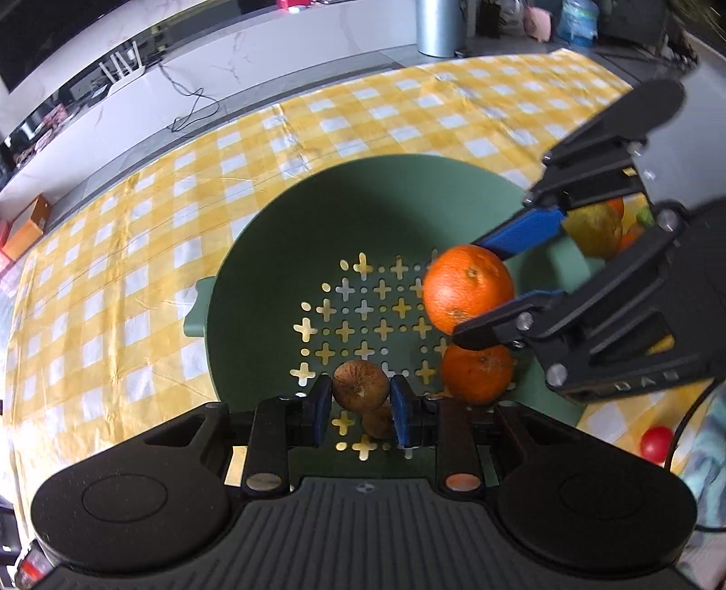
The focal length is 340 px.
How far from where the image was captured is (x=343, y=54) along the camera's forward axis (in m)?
1.305

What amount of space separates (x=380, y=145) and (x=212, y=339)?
0.269m

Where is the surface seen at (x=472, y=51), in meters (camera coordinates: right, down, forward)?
(0.537, -1.249, 1.280)

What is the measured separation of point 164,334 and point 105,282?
0.125 m

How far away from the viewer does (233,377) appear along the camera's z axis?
0.154 m

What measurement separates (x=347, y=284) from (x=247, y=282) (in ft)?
0.272

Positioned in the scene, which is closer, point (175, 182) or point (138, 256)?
point (138, 256)

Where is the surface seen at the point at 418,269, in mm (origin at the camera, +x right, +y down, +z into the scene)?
(40, -25, 250)

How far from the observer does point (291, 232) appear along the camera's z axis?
0.676ft

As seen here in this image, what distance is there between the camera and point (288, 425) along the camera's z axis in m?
0.102

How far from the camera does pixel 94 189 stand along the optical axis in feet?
3.627

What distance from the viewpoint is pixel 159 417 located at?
214 millimetres

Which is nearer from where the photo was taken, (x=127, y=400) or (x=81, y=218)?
(x=127, y=400)

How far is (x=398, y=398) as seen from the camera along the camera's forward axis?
0.410 feet

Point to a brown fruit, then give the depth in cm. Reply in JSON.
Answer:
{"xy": [360, 386], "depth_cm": 15.0}

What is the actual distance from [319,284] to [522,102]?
1.223ft

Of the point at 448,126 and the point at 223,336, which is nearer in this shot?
the point at 223,336

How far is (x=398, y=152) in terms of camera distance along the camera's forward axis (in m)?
0.319
